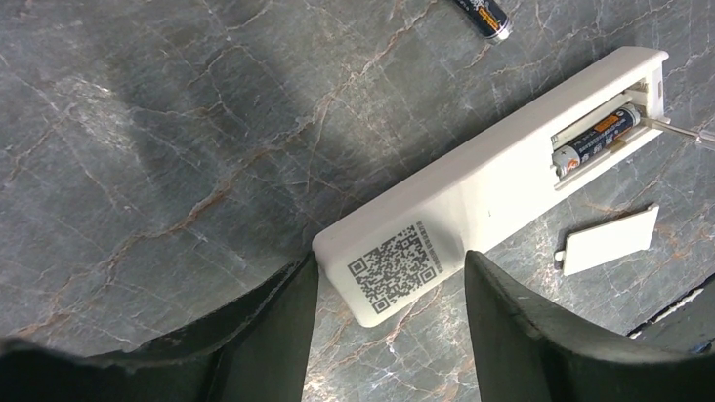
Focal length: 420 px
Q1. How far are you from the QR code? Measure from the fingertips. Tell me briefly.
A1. Close to 0.7 centimeters.

